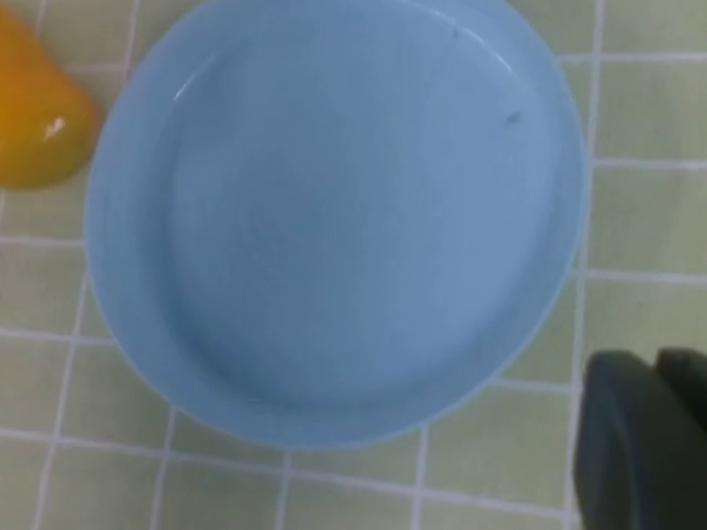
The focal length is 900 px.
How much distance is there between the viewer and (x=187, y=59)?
35.4 cm

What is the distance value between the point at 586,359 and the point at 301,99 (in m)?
0.14

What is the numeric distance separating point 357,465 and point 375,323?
0.05 m

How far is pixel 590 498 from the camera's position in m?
0.12

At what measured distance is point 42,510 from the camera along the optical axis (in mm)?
342

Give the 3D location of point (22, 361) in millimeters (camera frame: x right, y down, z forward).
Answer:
(-133, 39, 358)

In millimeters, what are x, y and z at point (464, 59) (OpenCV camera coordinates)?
(41, -77, 337)

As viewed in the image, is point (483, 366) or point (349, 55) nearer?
point (483, 366)

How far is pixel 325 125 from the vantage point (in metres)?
0.35

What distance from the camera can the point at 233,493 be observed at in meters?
0.33

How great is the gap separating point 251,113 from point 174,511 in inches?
6.11

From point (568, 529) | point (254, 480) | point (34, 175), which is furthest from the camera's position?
point (34, 175)

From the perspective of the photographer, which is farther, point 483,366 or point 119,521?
point 119,521

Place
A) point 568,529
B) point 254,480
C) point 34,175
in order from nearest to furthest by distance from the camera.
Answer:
1. point 568,529
2. point 254,480
3. point 34,175

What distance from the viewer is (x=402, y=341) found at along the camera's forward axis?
0.32m

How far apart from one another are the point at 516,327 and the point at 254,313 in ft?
0.32

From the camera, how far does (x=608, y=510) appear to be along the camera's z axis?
0.355 ft

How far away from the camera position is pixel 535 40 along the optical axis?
31.5 cm

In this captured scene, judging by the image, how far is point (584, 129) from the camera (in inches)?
12.67

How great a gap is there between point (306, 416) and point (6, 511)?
0.423ft

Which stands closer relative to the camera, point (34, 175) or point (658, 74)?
point (658, 74)

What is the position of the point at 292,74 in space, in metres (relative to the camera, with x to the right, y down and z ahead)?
(-0.024, -0.076, 0.355)

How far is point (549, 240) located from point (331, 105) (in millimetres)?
100
